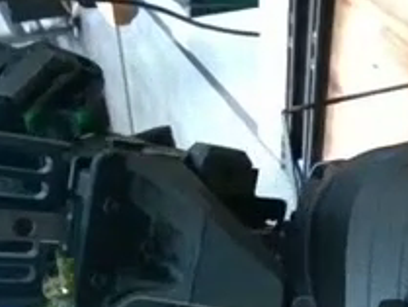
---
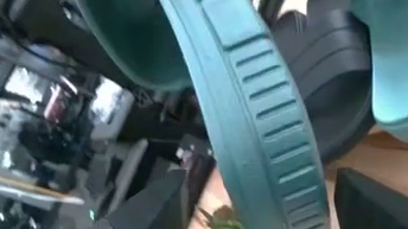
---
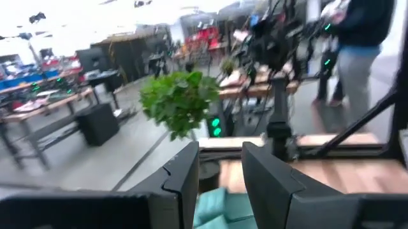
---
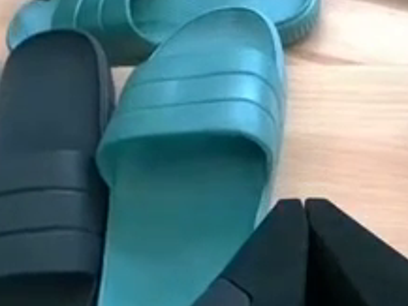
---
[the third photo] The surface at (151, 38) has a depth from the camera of 487.8 cm.
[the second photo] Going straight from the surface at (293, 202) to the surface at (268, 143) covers 2.0 cm.
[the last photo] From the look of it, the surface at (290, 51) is 48.6 cm from the camera.
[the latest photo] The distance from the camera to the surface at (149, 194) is 36.1 cm.
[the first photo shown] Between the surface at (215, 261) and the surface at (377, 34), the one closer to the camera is the surface at (215, 261).
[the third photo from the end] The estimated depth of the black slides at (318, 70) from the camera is 34.0 cm.
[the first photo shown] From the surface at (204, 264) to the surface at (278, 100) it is 73.4 cm.
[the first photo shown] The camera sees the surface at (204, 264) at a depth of 23.2 cm.
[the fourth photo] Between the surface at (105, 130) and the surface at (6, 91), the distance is 8.6 cm.
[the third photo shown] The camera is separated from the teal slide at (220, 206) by 50.0 cm.
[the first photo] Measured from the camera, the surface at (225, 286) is 23.0 cm away.
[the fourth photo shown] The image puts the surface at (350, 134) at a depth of 38.4 cm.
